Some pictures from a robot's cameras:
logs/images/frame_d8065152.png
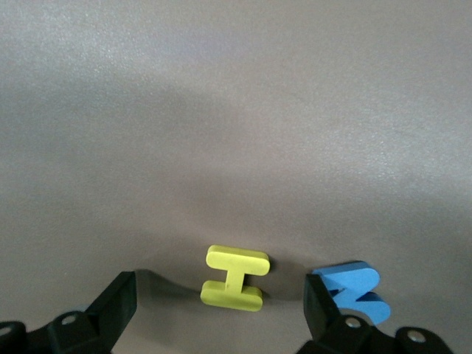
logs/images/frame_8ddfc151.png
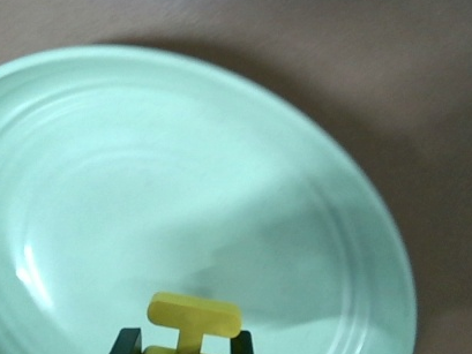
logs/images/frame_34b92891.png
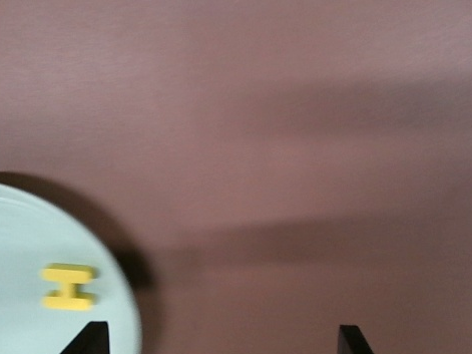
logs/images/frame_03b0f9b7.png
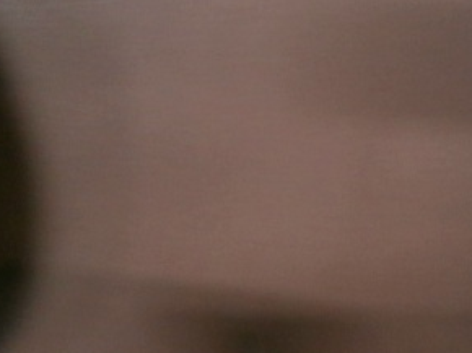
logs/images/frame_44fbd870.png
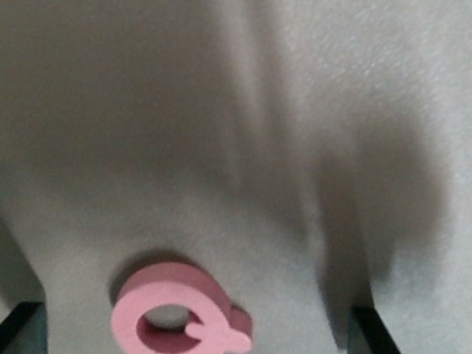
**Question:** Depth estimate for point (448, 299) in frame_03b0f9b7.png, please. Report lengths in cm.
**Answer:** Roughly 18 cm.

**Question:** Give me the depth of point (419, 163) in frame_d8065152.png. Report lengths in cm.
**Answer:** It's roughly 14 cm from the lens.

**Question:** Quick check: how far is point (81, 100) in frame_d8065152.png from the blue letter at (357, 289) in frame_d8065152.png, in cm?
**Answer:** They're about 16 cm apart.

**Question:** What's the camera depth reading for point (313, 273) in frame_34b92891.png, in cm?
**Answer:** Its depth is about 26 cm.

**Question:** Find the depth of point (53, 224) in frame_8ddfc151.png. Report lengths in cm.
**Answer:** The depth is 18 cm.

